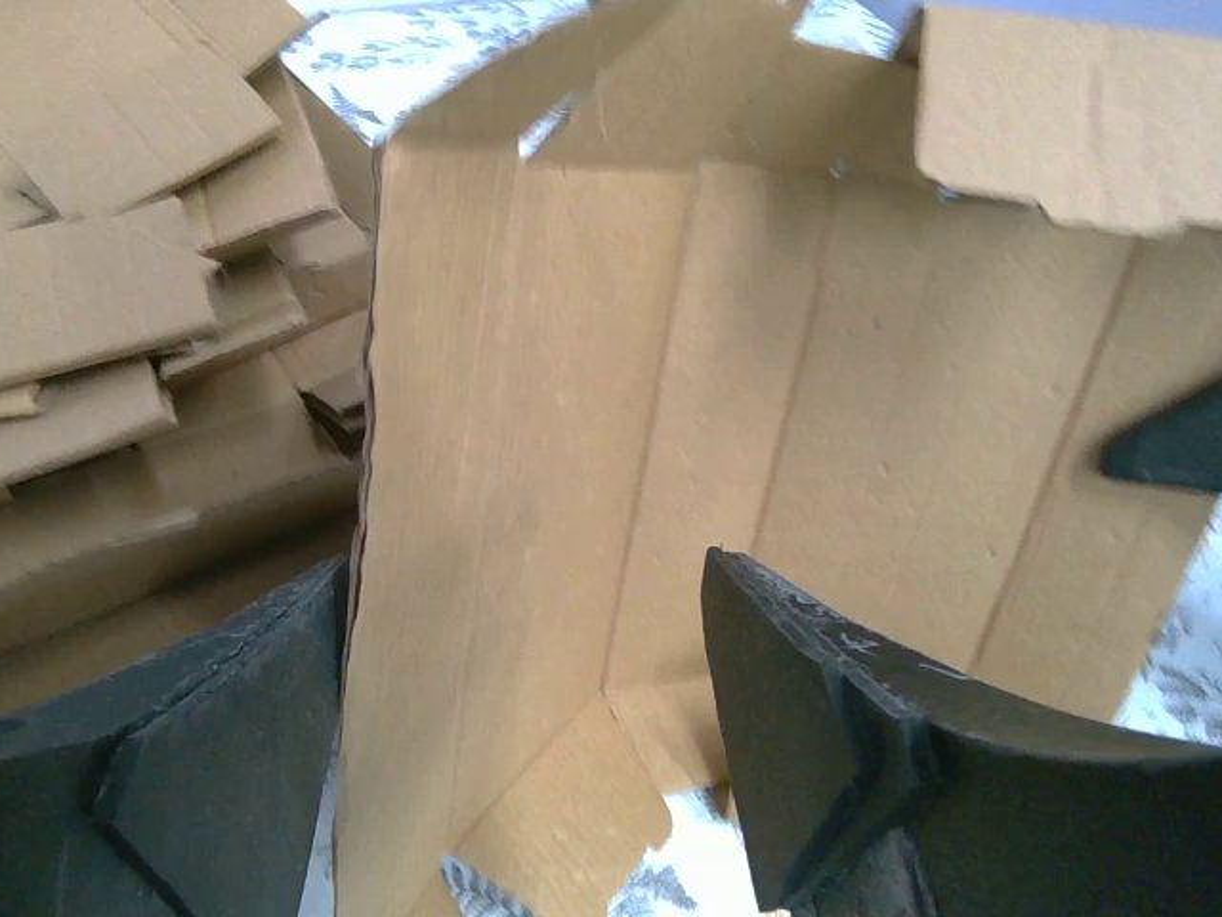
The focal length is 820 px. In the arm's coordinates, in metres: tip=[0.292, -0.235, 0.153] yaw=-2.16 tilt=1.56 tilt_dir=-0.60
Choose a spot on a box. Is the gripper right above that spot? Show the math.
Box: pixel (785, 325)
Going straight down, the gripper lands at: (476, 696)
Error right in the image ≈ 0.084 m
Error up in the image ≈ 0.113 m
Image right, in the arm's axes = (cos(yaw), sin(yaw)) = (cos(-2.16), sin(-2.16)) = (-0.556, -0.831)
Image up, in the arm's axes = (-sin(yaw), cos(yaw)) = (0.831, -0.556)
Move = error right × image right + error up × image up = 0.084 × (-0.556, -0.831) + 0.113 × (0.831, -0.556) = (0.047, -0.133) m
Target = tip + move = (0.292, -0.235) + (0.047, -0.133) = (0.339, -0.368) m
Distance to move = √(0.047² + (-0.133)²) = 0.141 m
Lined up (within 0.02 m)? 0.141 ≥ 0.02, so no
